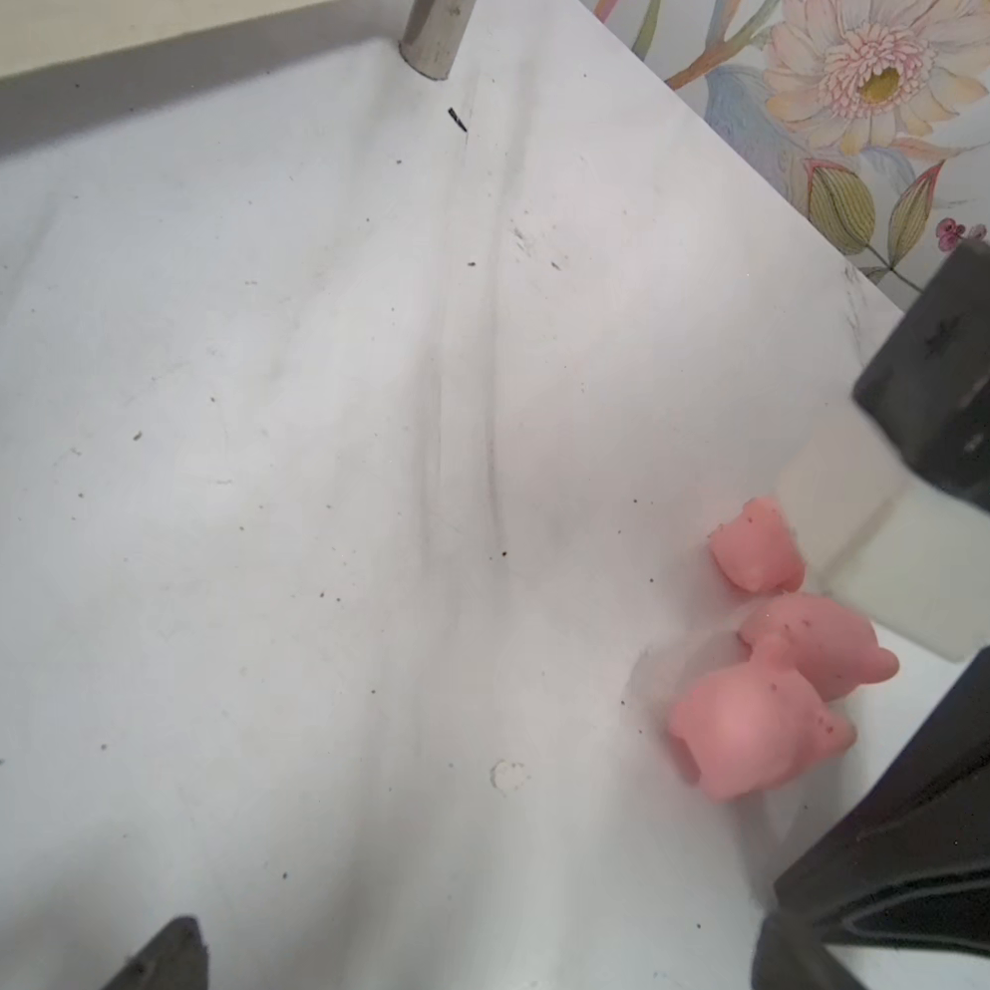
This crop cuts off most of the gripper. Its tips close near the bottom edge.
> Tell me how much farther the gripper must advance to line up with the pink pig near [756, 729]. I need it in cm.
7.0 cm
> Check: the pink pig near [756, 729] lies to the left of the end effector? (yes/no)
No
